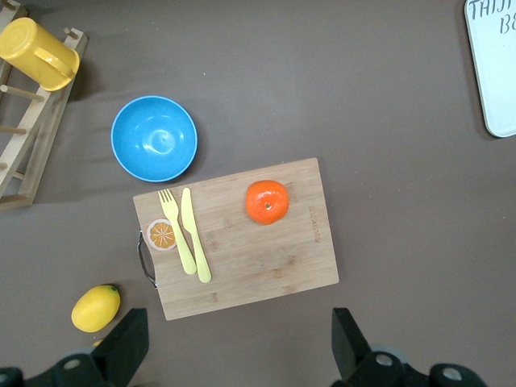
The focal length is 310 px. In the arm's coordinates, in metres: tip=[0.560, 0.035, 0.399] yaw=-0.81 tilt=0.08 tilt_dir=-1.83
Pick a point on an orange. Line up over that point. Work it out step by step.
Orange: pixel (268, 201)
Where the gripper would land: (245, 201)
Gap right in the picture: about 0.037 m
Gap up in the picture: about 0.002 m
Picture right, in the arm's axes = (cos(yaw), sin(yaw)) = (cos(-0.81), sin(-0.81)) = (0.689, -0.724)
Picture up, in the arm's axes = (-sin(yaw), cos(yaw)) = (0.724, 0.689)
Move = gap right * picture right + gap up * picture up = 0.037 * (0.689, -0.724) + 0.002 * (0.724, 0.689) = (0.027, -0.025) m
Goal = tip + move = (0.560, 0.035) + (0.027, -0.025) = (0.587, 0.010) m
Distance to move = sqrt(0.027^2 + (-0.025)^2) = 0.037 m
Lined up to begin with (within 0.02 m)? 0.037 >= 0.02, so no
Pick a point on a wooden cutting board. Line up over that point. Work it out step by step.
Wooden cutting board: pixel (259, 262)
Where the gripper would land: (245, 201)
Gap right in the picture: about 0.022 m
Gap up in the picture: about -0.119 m
Picture right, in the arm's axes = (cos(yaw), sin(yaw)) = (cos(-0.81), sin(-0.81)) = (0.689, -0.724)
Picture up, in the arm's axes = (-sin(yaw), cos(yaw)) = (0.724, 0.689)
Move = gap right * picture right + gap up * picture up = 0.022 * (0.689, -0.724) + (-0.119) * (0.724, 0.689) = (-0.071, -0.098) m
Goal = tip + move = (0.560, 0.035) + (-0.071, -0.098) = (0.489, -0.063) m
Distance to move = sqrt((-0.071)^2 + (-0.098)^2) = 0.121 m
Lined up to begin with (within 0.02 m)? 0.121 >= 0.02, so no
